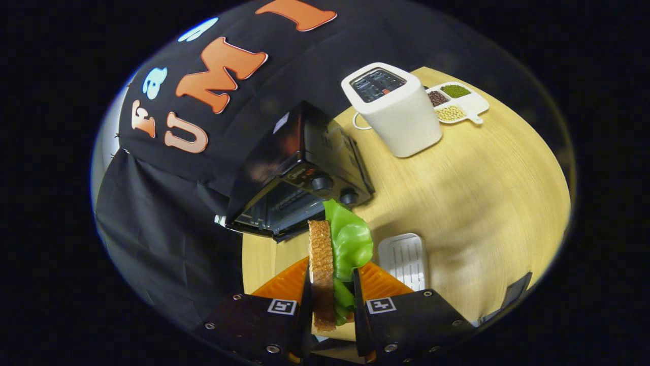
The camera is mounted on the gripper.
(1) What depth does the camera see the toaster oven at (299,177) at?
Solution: 23.7 cm
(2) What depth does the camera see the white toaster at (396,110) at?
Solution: 20.5 cm
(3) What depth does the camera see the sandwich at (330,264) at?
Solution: 10.8 cm
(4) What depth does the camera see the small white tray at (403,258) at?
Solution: 23.4 cm
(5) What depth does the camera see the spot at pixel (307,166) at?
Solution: 22.0 cm
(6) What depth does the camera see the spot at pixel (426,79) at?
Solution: 32.6 cm
